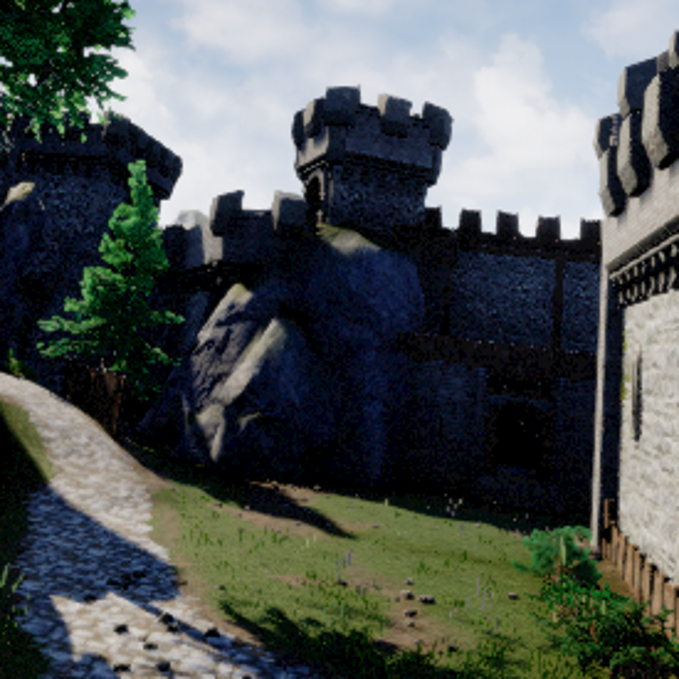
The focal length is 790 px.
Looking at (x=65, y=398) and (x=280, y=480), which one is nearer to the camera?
(x=280, y=480)

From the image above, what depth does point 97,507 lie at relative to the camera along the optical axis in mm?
22332

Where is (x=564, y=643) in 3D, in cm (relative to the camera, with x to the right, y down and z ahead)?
(364, 475, 1454)

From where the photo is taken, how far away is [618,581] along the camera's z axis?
2212 cm

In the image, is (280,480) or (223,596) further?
(280,480)

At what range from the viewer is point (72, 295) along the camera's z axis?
47095mm

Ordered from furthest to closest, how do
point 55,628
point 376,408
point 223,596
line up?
point 376,408 → point 223,596 → point 55,628

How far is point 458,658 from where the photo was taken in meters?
15.3

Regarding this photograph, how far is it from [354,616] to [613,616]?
4.79 meters

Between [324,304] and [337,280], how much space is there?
51.3 inches

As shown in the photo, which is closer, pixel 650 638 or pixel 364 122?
pixel 650 638

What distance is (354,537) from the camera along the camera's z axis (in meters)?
23.2

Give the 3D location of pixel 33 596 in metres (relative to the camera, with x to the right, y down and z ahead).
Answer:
(-5.51, 4.38, 15.18)

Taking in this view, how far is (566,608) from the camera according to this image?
719 inches

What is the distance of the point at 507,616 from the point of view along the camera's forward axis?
1696cm

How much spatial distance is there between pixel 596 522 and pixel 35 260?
3640 cm

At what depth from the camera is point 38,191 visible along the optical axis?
48.3 metres

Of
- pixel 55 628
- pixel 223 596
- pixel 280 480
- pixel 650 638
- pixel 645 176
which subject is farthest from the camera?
pixel 280 480

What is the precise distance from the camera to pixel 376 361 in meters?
33.2

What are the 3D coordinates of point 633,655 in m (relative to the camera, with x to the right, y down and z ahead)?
(4.60, 4.76, 14.09)

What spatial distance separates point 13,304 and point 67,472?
5.42 m

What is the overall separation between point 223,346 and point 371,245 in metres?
7.82

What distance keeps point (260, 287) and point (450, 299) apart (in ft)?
34.5
